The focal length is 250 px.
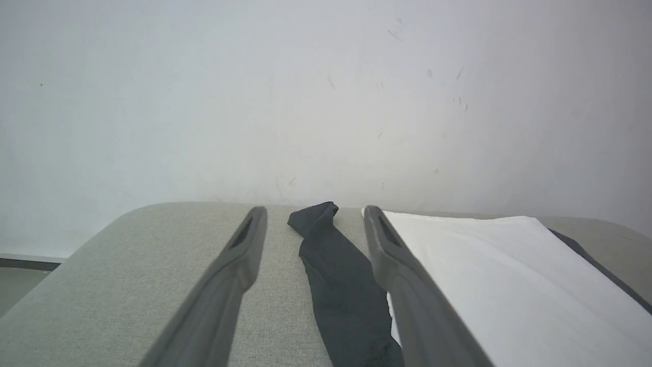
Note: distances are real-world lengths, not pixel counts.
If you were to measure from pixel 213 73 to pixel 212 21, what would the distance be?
9.5cm

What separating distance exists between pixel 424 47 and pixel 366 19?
126 mm

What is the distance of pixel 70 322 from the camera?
25.4cm

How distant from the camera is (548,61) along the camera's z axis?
49.7 centimetres

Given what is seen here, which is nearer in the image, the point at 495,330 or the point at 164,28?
the point at 495,330

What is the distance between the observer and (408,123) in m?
0.555

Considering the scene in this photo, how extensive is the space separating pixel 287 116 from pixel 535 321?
51.4 centimetres

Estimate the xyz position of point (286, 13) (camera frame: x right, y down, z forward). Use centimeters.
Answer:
(-7.2, -30.4, 45.9)

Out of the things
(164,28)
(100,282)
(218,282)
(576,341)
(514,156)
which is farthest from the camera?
(514,156)

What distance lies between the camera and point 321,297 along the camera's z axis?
0.284 m

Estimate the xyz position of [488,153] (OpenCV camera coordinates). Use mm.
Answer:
(390, -56, 589)

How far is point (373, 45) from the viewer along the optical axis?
48.3cm

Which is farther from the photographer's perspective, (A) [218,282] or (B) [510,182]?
(B) [510,182]

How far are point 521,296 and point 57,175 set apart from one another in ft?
3.249

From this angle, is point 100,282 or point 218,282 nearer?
point 218,282

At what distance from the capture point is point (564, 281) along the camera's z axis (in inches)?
12.19

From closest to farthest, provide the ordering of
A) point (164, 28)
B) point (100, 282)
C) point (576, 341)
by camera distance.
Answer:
point (576, 341) < point (100, 282) < point (164, 28)

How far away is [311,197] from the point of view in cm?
64.0

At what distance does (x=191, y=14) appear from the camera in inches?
18.05

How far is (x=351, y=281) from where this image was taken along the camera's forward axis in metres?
0.306

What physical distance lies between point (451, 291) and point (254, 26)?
0.539m

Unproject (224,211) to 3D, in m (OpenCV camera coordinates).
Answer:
(-0.189, 0.067, 0.473)

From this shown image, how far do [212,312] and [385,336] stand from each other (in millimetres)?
242
